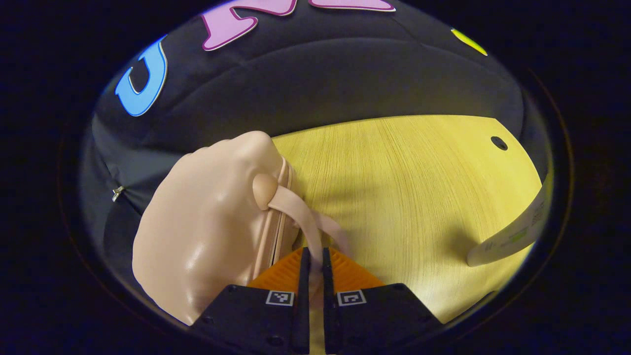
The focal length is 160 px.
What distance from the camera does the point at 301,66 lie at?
21.5 cm

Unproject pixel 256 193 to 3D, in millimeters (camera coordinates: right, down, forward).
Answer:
(-52, 12, 132)

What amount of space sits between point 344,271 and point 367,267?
9.1 cm

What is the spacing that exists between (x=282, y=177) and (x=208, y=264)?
12.8 centimetres

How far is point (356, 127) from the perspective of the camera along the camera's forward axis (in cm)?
34.6

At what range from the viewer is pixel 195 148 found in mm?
456

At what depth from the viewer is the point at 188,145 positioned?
1.417ft

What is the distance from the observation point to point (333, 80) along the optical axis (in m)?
0.243

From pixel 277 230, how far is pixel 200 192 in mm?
85

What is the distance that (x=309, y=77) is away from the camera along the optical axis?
9.43 inches

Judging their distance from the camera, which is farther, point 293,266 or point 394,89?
point 394,89

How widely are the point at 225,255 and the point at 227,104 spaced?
0.355m

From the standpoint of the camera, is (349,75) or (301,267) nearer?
(301,267)

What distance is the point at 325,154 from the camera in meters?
0.317

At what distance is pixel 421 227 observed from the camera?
165mm

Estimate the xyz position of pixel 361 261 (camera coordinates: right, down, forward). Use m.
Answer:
(0.057, 0.112, 0.164)

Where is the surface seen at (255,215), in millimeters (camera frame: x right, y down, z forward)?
(-53, 35, 130)

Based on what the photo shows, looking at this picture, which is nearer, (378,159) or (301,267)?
(301,267)

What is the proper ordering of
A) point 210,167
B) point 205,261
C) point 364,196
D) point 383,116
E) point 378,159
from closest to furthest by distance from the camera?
point 205,261 < point 210,167 < point 364,196 < point 378,159 < point 383,116

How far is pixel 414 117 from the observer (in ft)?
1.019

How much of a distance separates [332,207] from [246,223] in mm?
138

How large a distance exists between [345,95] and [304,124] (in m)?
0.131

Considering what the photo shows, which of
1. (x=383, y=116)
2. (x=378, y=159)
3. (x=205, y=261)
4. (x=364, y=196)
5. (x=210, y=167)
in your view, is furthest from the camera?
(x=383, y=116)
